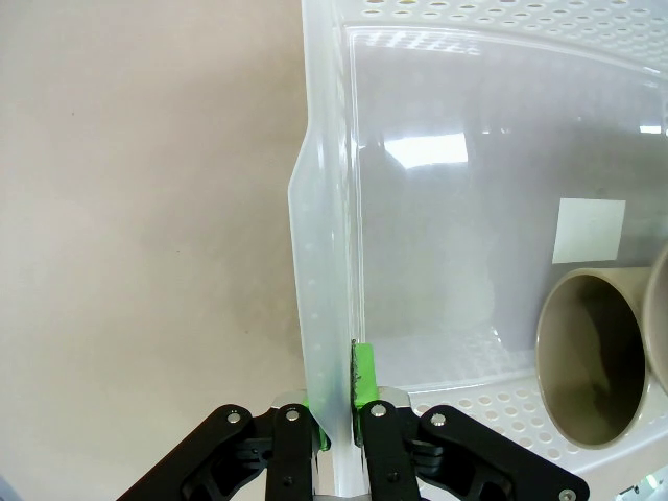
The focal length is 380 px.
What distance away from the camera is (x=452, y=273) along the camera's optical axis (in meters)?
0.17

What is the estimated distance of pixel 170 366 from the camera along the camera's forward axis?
0.19 metres

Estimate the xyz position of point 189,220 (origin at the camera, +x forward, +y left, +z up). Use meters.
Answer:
(0.163, 0.065, 0.016)

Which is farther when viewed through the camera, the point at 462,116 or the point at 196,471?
the point at 462,116

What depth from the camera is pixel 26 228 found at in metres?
0.16

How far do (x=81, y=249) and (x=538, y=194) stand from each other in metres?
0.23

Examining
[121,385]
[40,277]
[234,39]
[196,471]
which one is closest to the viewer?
[196,471]

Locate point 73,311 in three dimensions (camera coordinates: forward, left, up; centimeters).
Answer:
(17.9, 14.9, -3.2)

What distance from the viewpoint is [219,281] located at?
174 millimetres

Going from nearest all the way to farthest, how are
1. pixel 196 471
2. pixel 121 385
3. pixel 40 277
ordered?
pixel 196 471 → pixel 40 277 → pixel 121 385

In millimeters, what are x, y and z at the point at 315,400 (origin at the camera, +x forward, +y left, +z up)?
(99, 5, -40)

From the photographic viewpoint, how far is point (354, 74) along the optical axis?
0.456 ft

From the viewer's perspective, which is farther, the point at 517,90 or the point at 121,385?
the point at 121,385

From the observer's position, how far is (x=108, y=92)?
5.55 inches

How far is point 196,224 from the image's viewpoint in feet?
0.54

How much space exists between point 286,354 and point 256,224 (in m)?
0.07

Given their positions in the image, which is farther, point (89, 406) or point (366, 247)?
point (89, 406)

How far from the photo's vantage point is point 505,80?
0.457ft

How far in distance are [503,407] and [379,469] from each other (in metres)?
0.14

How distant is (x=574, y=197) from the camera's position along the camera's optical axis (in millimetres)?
157

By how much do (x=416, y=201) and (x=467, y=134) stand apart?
3.7cm

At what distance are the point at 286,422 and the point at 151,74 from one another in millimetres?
148
